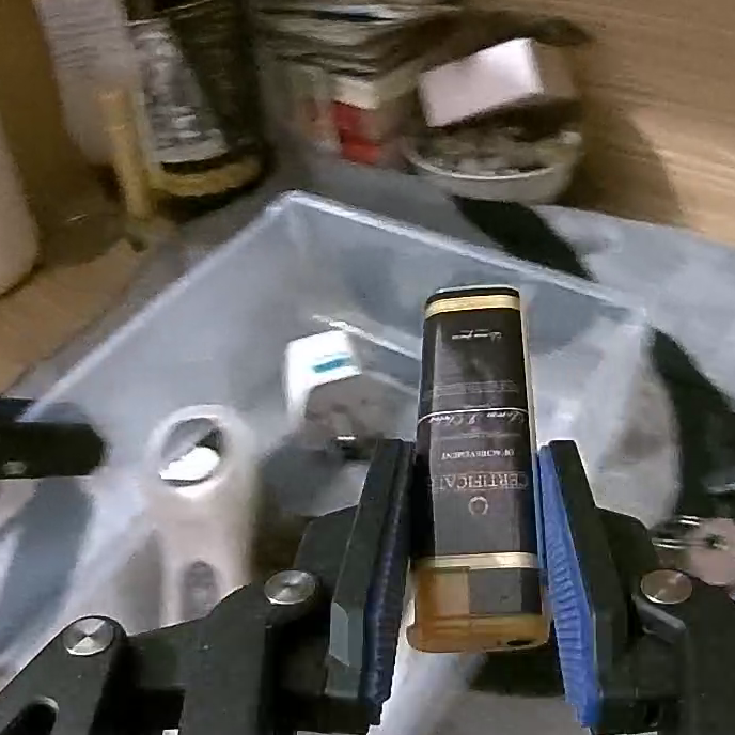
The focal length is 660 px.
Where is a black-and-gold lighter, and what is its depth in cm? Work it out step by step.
Pixel: (477, 439)
Edges: (420, 469), (533, 469)
Size in pixels = 533 - 420 = 113 px
Actual size ≈ 2.1 cm
Distance = focal length * actual size / size in pixels = 660 * 2.1 / 113 = 12.3 cm
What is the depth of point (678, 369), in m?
0.300
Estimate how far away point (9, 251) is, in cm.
36.8
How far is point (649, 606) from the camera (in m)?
0.076
